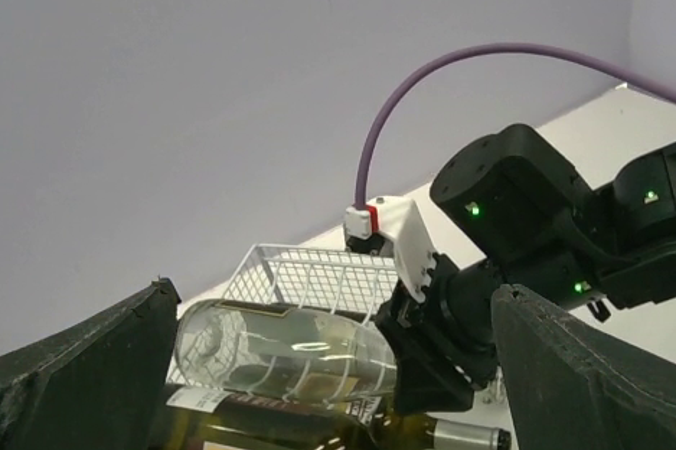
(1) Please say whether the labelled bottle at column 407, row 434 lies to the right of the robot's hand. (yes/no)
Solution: Yes.
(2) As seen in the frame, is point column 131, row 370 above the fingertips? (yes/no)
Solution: No.
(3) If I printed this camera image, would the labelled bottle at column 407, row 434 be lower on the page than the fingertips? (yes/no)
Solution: Yes.
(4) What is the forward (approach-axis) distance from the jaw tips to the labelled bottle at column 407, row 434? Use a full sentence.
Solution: The forward offset of the labelled bottle at column 407, row 434 from the gripper's fingertips along the gripper's pointing direction is 10.6 cm.
